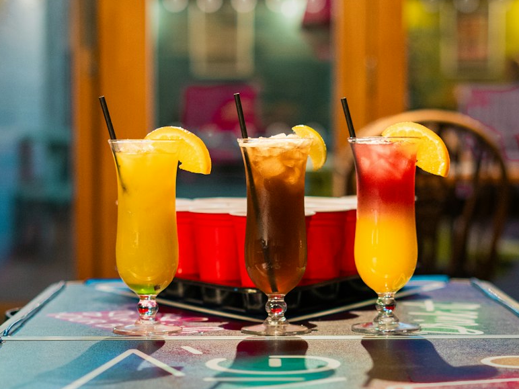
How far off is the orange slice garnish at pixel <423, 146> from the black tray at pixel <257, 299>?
Roughly 0.24 m in a straight line.
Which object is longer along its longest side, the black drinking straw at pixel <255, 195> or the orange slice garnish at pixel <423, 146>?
I'd go with the black drinking straw.
